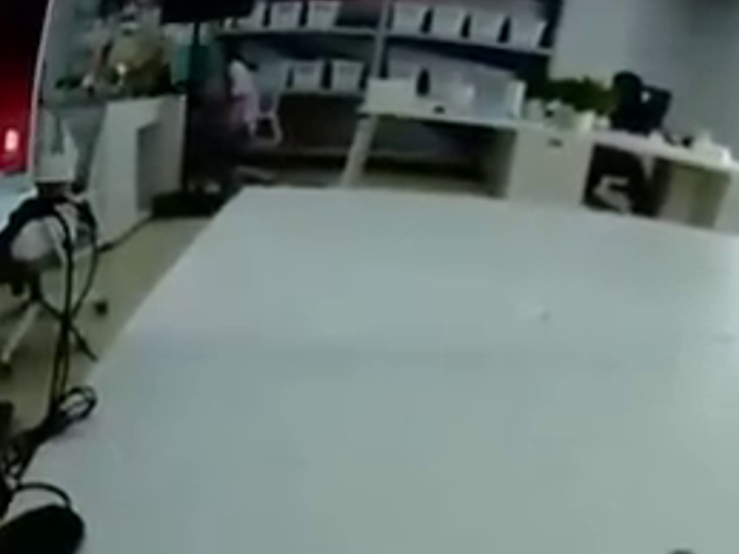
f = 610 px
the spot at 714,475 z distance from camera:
41.4 centimetres
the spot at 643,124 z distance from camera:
375.3 centimetres
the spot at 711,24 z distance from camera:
491.5 centimetres
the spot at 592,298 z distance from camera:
76.2 centimetres
